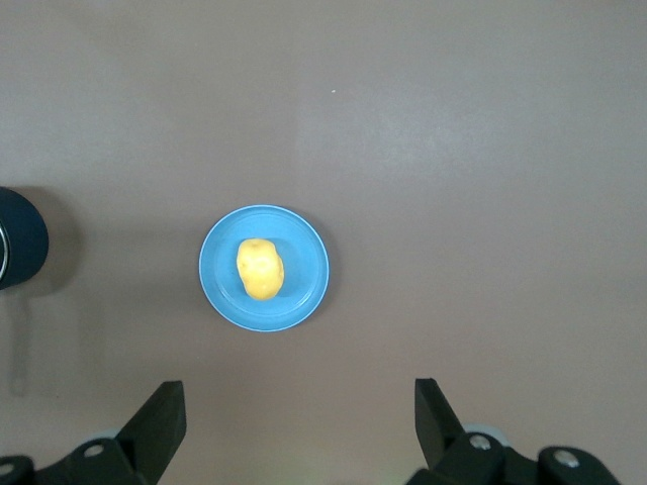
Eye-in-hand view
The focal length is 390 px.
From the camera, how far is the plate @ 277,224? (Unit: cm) 59.9 centimetres
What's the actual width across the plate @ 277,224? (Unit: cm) 20.0 centimetres
